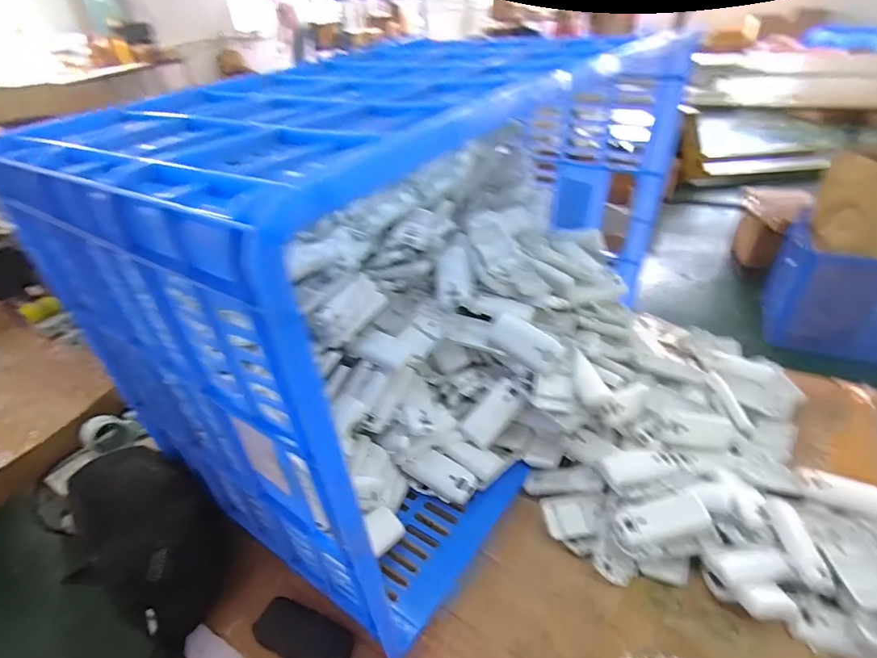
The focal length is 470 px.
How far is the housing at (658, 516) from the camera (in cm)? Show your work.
Endpoints: (617, 535), (707, 510)
Actual size ≈ 10.5 cm
Size in pixels = √((707 - 617)² + (535 - 510)²) = 93 px
Distance = focal length × actual size / size in pixels = 470 × 10.5 / 93 = 53.1 cm
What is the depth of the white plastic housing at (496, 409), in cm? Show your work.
Endpoints: (517, 388), (469, 441)
Actual size ≈ 9.5 cm
Size in pixels = √((517 - 469)² + (441 - 388)²) = 72 px
Distance = focal length × actual size / size in pixels = 470 × 9.5 / 72 = 62.0 cm
